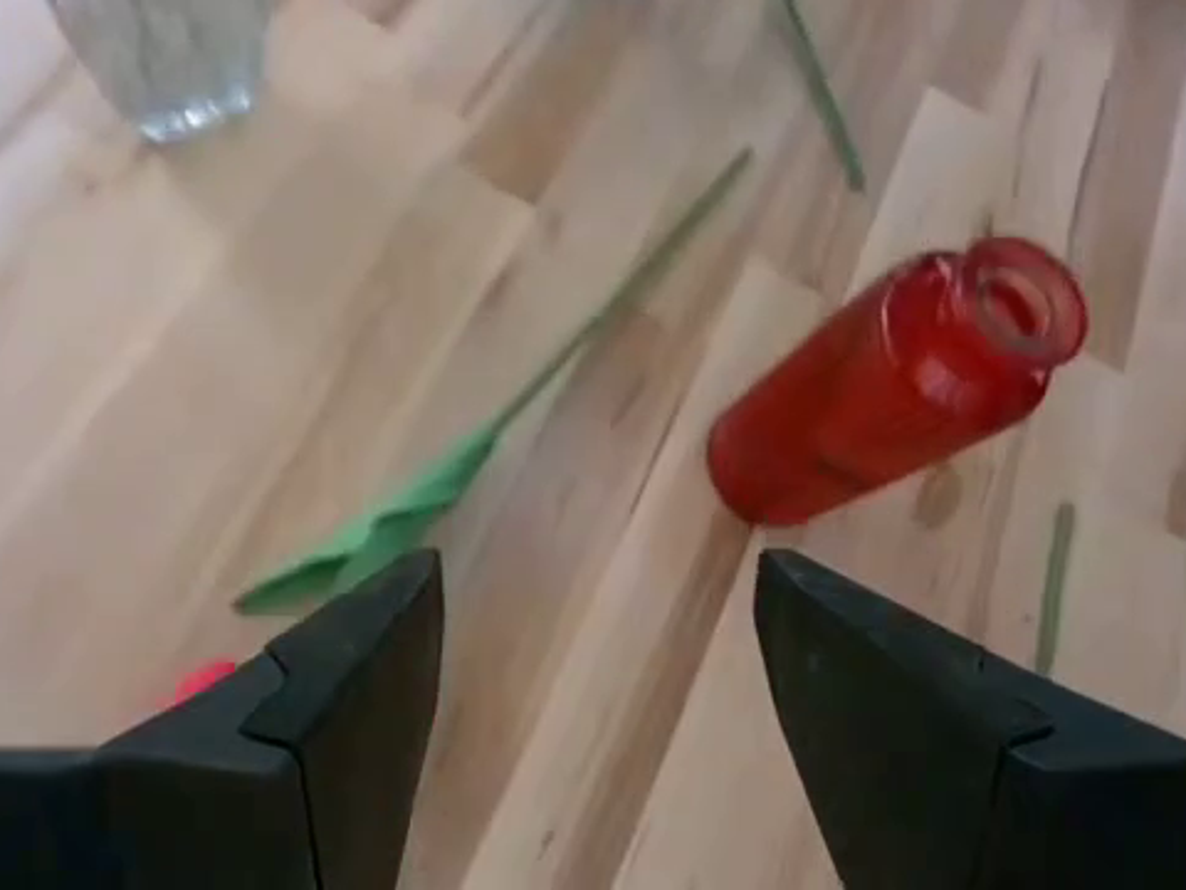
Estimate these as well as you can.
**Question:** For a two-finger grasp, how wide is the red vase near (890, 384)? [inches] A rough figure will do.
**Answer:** 2 inches.

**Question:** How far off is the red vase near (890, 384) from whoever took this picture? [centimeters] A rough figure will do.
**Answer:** 21 centimeters.

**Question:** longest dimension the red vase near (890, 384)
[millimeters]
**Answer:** 133 millimeters.

